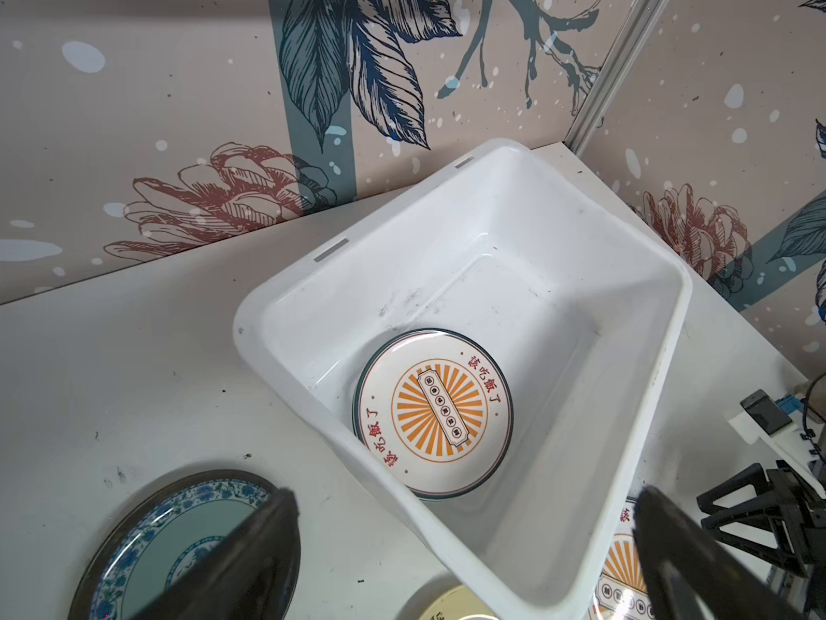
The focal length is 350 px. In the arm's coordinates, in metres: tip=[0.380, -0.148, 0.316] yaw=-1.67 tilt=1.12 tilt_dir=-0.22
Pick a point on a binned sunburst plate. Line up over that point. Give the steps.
Binned sunburst plate: pixel (435, 411)
Where the gripper would land: (383, 561)
Error right in the picture ≈ 0.039 m
Error up in the picture ≈ 0.131 m
Picture right, in the arm's axes = (cos(yaw), sin(yaw)) = (cos(-1.67), sin(-1.67)) = (-0.099, -0.995)
Picture up, in the arm's axes = (-sin(yaw), cos(yaw)) = (0.995, -0.099)
Move = error right × picture right + error up × picture up = 0.039 × (-0.099, -0.995) + 0.131 × (0.995, -0.099) = (0.126, -0.052) m
Goal = tip + move = (0.380, -0.148) + (0.126, -0.052) = (0.506, -0.200) m
Distance to move = √(0.126² + (-0.052)²) = 0.136 m
Lined up before the move (within 0.02 m)? 0.136 ≥ 0.02, so no
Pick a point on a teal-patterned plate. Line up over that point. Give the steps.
Teal-patterned plate: pixel (184, 539)
Where the gripper would land: (383, 561)
Error right in the picture ≈ -0.168 m
Error up in the picture ≈ 0.013 m
Picture right, in the arm's axes = (cos(yaw), sin(yaw)) = (cos(-1.67), sin(-1.67)) = (-0.099, -0.995)
Picture up, in the arm's axes = (-sin(yaw), cos(yaw)) = (0.995, -0.099)
Move = error right × picture right + error up × picture up = -0.168 × (-0.099, -0.995) + 0.013 × (0.995, -0.099) = (0.030, 0.166) m
Goal = tip + move = (0.380, -0.148) + (0.030, 0.166) = (0.410, 0.018) m
Distance to move = √(0.030² + 0.166²) = 0.169 m
Lined up before the move (within 0.02 m)? 0.169 ≥ 0.02, so no
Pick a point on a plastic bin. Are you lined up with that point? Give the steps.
Plastic bin: pixel (454, 242)
Where the gripper would land: (383, 561)
Error right in the picture ≈ 0.054 m
Error up in the picture ≈ 0.365 m
Picture right, in the arm's axes = (cos(yaw), sin(yaw)) = (cos(-1.67), sin(-1.67)) = (-0.099, -0.995)
Picture up, in the arm's axes = (-sin(yaw), cos(yaw)) = (0.995, -0.099)
Move = error right × picture right + error up × picture up = 0.054 × (-0.099, -0.995) + 0.365 × (0.995, -0.099) = (0.358, -0.090) m
Goal = tip + move = (0.380, -0.148) + (0.358, -0.090) = (0.738, -0.238) m
Distance to move = √(0.358² + (-0.090)²) = 0.369 m
Lined up (within 0.02 m)? 0.369 ≥ 0.02, so no
